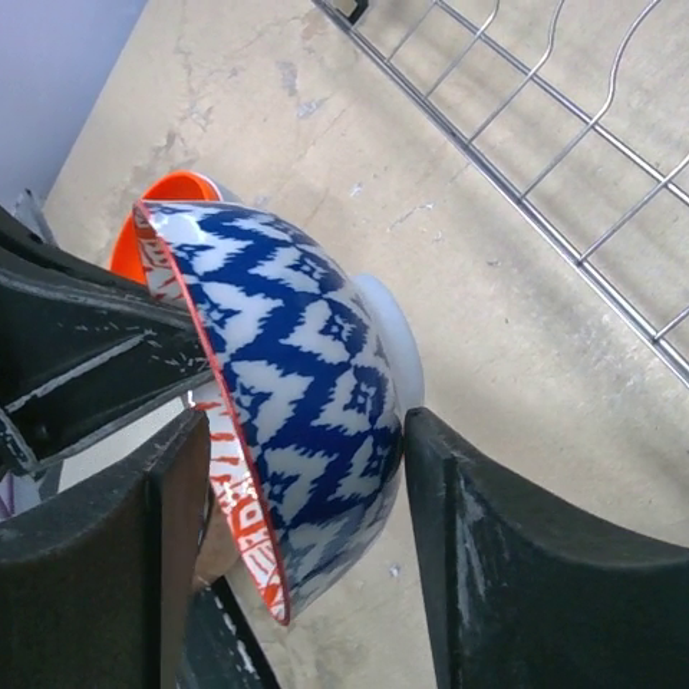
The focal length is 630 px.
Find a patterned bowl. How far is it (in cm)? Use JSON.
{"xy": [307, 340], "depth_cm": 12.4}
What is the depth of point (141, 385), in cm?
21.0
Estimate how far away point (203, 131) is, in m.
0.496
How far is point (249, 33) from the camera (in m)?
0.480
